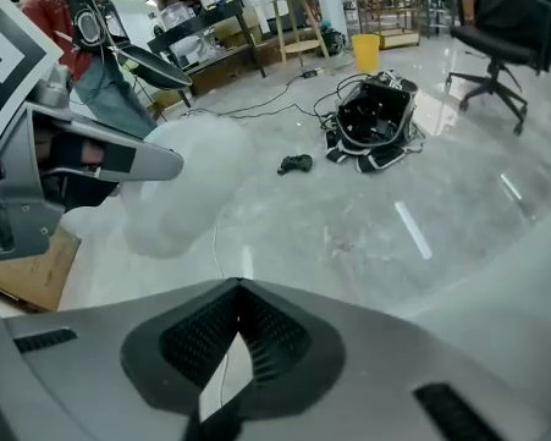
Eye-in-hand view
range to the point at 329,185 ... 72 centimeters
depth reading for the point at 281,39 ... 108 centimeters
deeper of the point at 392,231 and the point at 208,251 ... the point at 208,251
camera depth of the point at 396,120 ... 74 centimeters
